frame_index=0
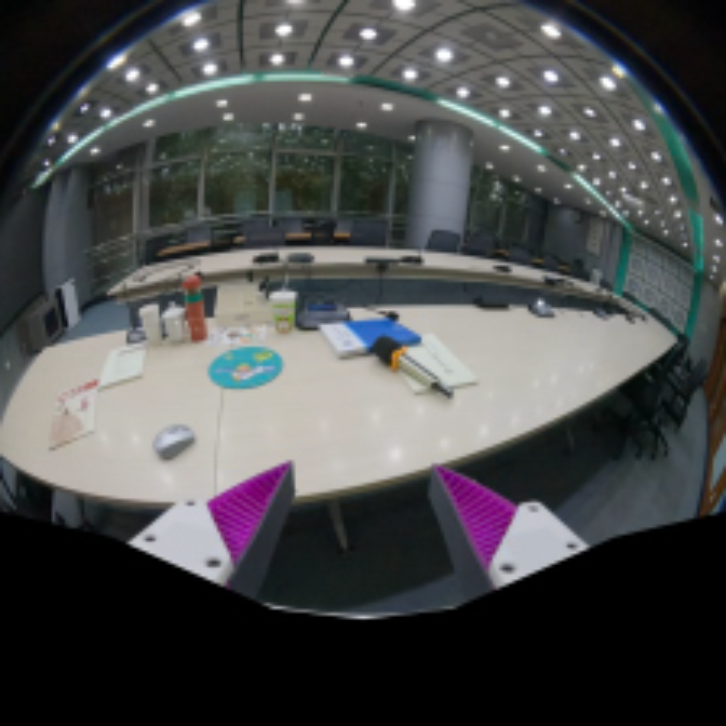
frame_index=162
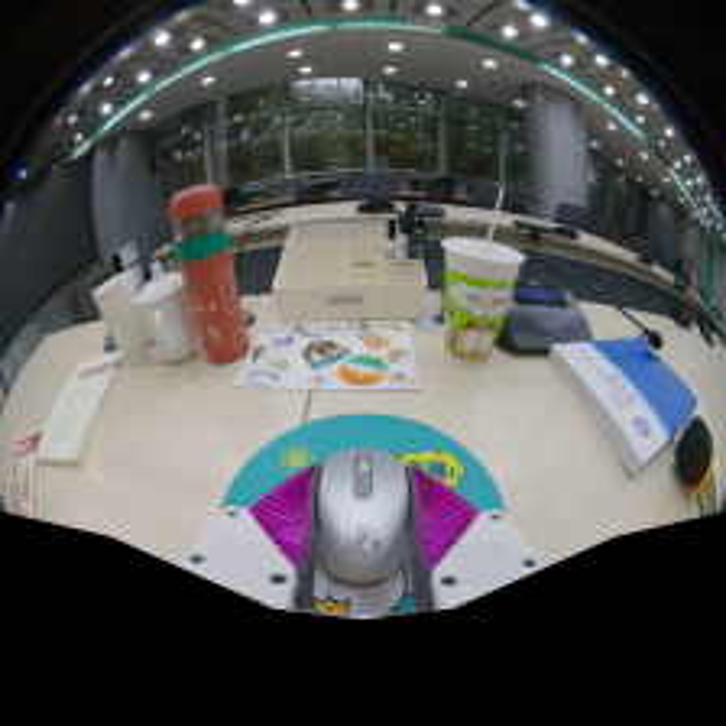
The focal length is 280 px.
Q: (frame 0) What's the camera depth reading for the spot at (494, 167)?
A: ~5.44 meters
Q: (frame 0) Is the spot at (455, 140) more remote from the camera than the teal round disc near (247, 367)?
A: yes
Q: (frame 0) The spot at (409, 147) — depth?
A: ~4.96 meters
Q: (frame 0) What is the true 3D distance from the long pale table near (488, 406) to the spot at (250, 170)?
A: ~5.70 meters
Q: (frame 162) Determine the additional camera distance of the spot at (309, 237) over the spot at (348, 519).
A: ~0.34 meters
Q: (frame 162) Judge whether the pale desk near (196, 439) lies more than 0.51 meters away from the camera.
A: no
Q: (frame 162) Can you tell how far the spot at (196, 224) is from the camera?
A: ~0.24 meters
